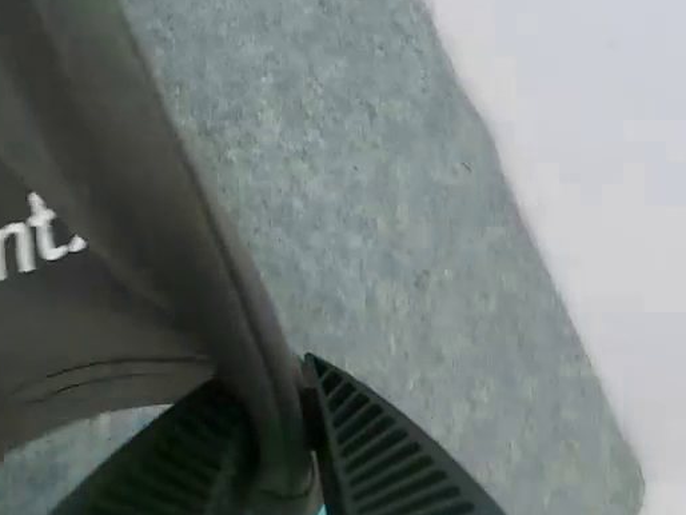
Measured from the camera, the surface at (570, 6) is 382 millimetres away.
In this image, the depth of the surface at (643, 414) is roughly 555 millimetres.
From the surface at (627, 75) to the surface at (350, 510) it is 381 millimetres.
The distance between the lens and the surface at (350, 510) is 87 millimetres.
The distance from the camera to the surface at (8, 502) is 233 millimetres.
Going straight from the surface at (643, 414) to the surface at (570, 6) covers 372 millimetres.
Relative to the camera, the surface at (627, 75) sits at a depth of 387 millimetres.
Judging by eye, the surface at (370, 232) is 372 millimetres from the camera.
